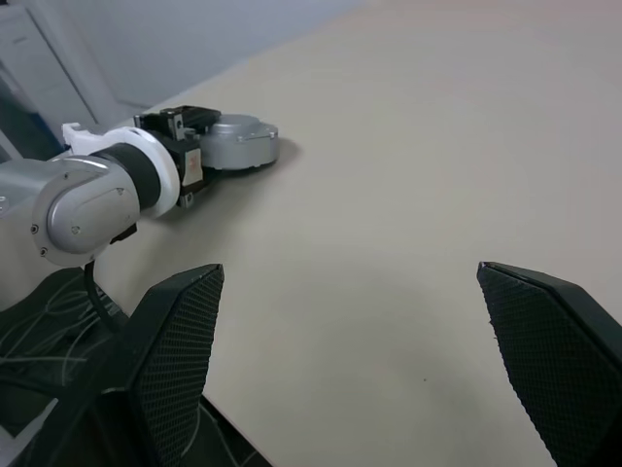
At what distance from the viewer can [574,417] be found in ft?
0.215

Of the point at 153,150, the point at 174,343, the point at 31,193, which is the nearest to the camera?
the point at 174,343

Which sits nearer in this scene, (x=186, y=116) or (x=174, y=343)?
(x=174, y=343)

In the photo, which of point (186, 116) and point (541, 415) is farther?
point (186, 116)

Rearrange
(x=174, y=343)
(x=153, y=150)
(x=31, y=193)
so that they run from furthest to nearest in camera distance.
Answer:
(x=153, y=150) > (x=31, y=193) > (x=174, y=343)

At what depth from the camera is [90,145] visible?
0.287 meters

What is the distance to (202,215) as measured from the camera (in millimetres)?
331

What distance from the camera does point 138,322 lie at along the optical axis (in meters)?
0.067

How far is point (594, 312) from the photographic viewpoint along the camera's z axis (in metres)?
0.068

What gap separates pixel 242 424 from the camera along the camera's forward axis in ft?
0.590

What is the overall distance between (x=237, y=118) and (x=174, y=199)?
0.104 metres

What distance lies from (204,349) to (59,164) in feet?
0.647

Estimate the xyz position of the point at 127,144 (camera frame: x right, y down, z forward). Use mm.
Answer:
(-128, -64, 275)

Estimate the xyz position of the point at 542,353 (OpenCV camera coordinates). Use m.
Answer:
(0.046, 0.023, 0.074)

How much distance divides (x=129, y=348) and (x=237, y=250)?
0.225 meters

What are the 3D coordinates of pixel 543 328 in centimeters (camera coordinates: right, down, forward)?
(4.6, 1.8, 7.4)

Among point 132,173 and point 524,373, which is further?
point 132,173

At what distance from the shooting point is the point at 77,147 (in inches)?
11.50

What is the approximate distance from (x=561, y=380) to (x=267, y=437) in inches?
5.39

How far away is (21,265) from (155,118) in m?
0.148

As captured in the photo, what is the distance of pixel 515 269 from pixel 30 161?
0.839 feet

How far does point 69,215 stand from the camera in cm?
21.4

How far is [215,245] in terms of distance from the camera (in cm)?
29.6
